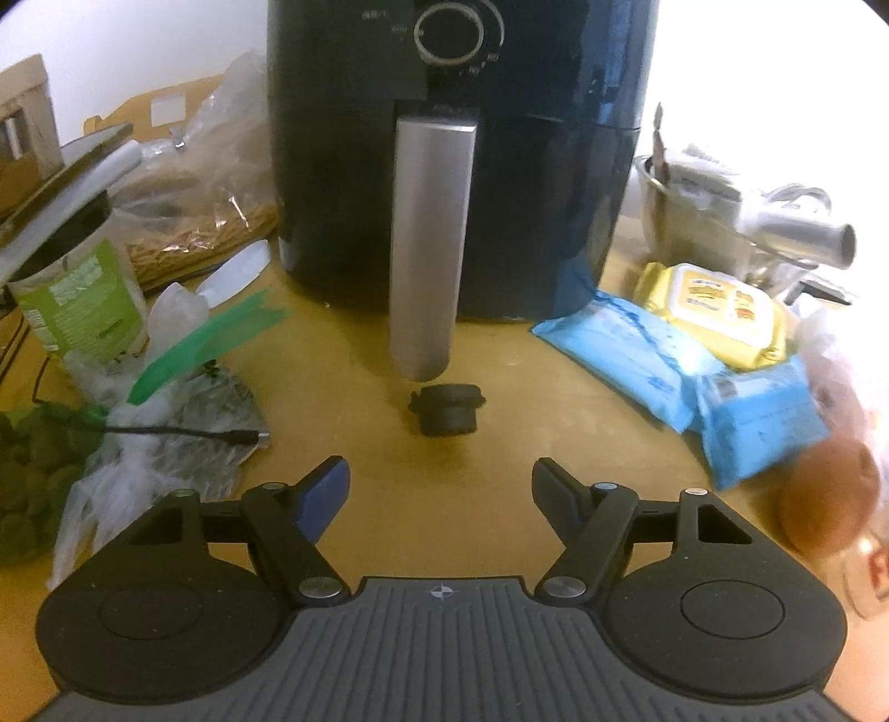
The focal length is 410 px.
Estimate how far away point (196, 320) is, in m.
0.232
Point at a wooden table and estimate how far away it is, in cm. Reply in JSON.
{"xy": [389, 534], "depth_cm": 18.4}
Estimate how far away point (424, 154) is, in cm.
14.8
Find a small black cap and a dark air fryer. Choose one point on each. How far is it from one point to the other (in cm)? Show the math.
Small black cap: at (448, 411), depth: about 20.3 cm
Dark air fryer: at (445, 139), depth: about 14.4 cm
Difference in the image plane: about 11.1 cm
Depth difference = 20.3 - 14.4 = 5.9 cm
Straight-line distance = sqrt(difference in the image plane^2 + depth difference^2) = sqrt(11.1^2 + 5.9^2) = 12.6 cm
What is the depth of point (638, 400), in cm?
24.1
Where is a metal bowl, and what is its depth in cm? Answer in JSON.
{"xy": [684, 222], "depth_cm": 29.1}
